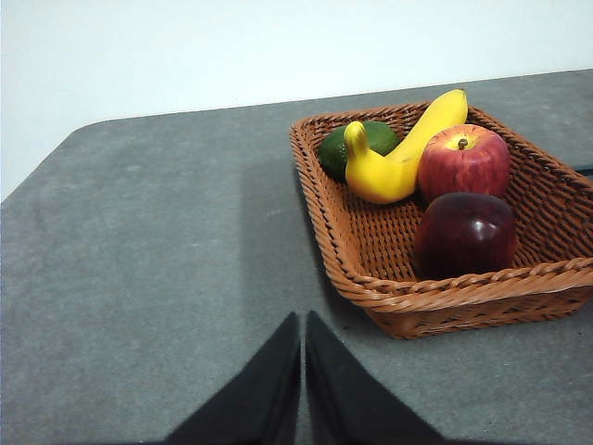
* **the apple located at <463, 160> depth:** 31.7cm.
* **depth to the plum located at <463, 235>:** 25.5cm.
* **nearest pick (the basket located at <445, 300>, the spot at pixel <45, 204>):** The basket located at <445, 300>.
